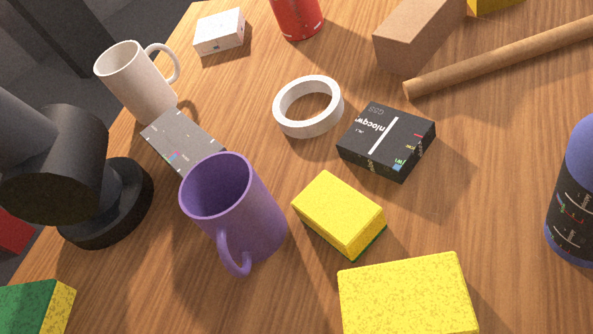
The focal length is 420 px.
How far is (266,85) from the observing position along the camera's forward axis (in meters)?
0.654

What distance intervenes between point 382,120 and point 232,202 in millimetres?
206

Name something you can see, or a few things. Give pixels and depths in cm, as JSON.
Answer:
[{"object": "box", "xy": [415, 34], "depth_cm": 52.5}, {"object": "mug", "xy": [241, 222], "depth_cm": 41.3}]

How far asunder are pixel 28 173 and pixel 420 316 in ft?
1.372

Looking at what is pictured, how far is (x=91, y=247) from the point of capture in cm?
55.1

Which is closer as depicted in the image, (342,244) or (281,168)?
(342,244)

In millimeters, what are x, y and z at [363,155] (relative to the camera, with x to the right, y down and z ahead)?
(77, -13, 481)

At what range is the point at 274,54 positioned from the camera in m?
0.695

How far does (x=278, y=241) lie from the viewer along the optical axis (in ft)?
1.550

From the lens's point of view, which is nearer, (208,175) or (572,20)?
(208,175)

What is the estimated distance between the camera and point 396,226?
44.8cm

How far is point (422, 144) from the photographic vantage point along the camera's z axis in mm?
476

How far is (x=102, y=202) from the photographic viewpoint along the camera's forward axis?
540 millimetres

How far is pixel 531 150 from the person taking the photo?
1.478ft

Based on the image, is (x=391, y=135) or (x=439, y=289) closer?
(x=439, y=289)

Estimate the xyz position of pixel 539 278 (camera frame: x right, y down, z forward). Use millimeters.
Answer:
(217, 100, 376)

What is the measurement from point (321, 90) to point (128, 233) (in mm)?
328

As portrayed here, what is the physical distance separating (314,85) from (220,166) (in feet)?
0.695
